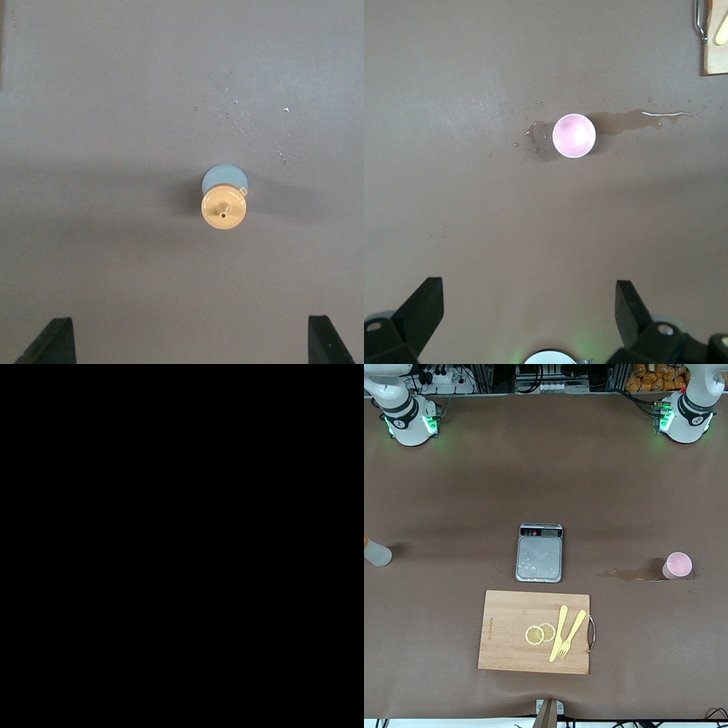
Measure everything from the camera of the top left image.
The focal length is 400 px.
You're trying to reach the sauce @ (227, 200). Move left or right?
right
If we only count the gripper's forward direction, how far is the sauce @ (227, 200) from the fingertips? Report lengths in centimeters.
30.0
